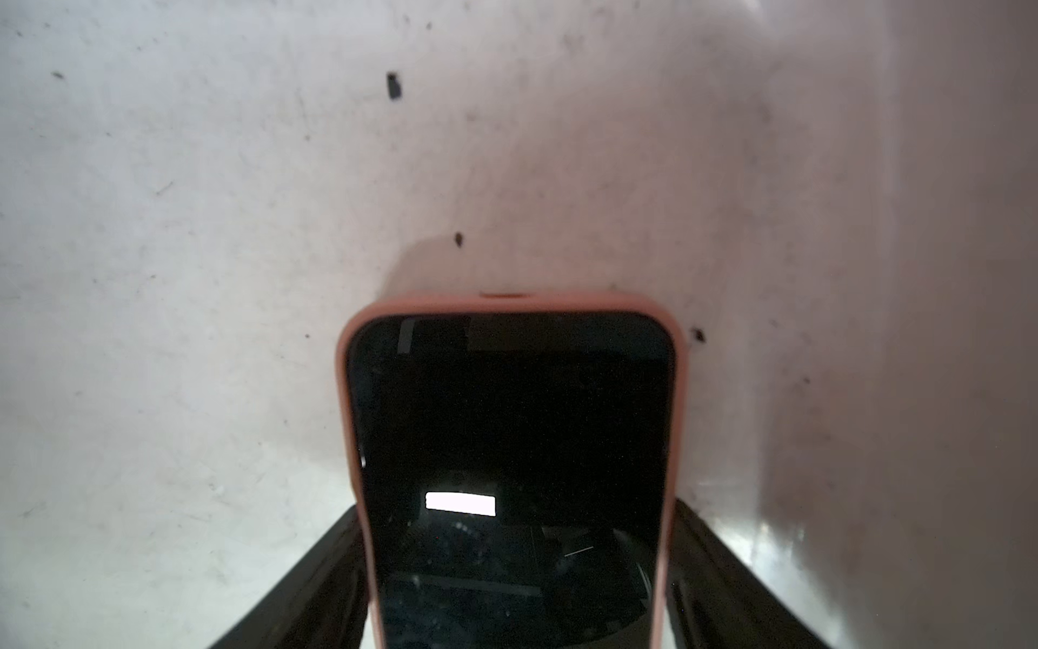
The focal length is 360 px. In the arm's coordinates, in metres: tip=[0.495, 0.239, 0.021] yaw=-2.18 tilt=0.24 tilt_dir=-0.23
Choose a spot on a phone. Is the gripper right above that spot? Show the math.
Phone: at (510, 402)
Where the gripper would land: (514, 529)
Error right in the picture ≈ -0.001 m
Error up in the picture ≈ 0.037 m
Picture right, in the arm's axes = (cos(yaw), sin(yaw)) = (cos(-2.18), sin(-2.18)) = (-0.572, -0.820)
Picture up, in the arm's axes = (-sin(yaw), cos(yaw)) = (0.820, -0.572)
Move = error right × picture right + error up × picture up = -0.001 × (-0.572, -0.820) + 0.037 × (0.820, -0.572) = (0.031, -0.020) m
Goal = tip + move = (0.495, 0.239) + (0.031, -0.020) = (0.526, 0.219) m
Length of the move = √(0.031² + (-0.020)²) = 0.037 m
Lined up (within 0.02 m)? 0.037 ≥ 0.02, so no
